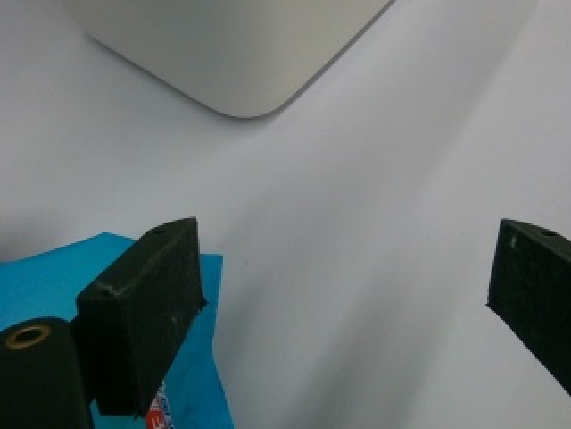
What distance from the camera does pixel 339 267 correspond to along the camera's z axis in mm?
189

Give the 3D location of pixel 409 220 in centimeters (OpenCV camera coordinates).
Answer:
(6.5, 0.3, 19.9)

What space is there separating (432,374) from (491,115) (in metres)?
0.160

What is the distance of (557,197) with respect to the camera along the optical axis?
20.3 cm

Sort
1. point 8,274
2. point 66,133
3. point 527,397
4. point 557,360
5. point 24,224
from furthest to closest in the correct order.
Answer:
point 66,133 → point 24,224 → point 527,397 → point 8,274 → point 557,360

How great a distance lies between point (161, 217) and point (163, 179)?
2.3cm

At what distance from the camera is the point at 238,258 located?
0.632 ft

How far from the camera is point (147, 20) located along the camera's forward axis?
0.650 feet

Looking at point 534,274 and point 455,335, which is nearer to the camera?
point 534,274

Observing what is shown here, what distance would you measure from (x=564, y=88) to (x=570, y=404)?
0.634ft

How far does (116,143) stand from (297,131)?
0.103 meters

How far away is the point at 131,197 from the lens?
0.692ft

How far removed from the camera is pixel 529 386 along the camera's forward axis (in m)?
0.160

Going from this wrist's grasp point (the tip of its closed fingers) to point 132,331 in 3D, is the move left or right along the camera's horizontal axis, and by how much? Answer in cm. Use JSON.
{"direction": "left", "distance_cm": 4.4}

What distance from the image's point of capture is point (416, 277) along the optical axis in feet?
0.606

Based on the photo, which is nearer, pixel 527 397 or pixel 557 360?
pixel 557 360

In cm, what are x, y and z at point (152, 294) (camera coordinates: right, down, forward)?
(-2.5, 1.5, 7.5)

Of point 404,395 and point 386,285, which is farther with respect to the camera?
point 386,285

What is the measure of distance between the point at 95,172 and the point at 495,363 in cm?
22.3

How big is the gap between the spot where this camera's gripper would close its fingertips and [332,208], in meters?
0.092

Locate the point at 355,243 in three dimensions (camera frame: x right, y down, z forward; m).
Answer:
(0.036, 0.015, 0.194)

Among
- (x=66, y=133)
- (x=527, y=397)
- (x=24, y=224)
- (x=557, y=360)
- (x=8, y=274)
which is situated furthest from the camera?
(x=66, y=133)

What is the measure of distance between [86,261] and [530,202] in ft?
0.692

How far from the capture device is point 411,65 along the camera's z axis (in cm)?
25.2

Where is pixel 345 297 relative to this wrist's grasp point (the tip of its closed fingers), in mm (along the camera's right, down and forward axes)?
(11, 32, 69)

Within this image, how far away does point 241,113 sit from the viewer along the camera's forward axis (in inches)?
8.91

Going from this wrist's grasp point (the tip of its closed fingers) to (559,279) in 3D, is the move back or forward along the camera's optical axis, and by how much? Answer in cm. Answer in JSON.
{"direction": "back", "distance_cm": 4.0}
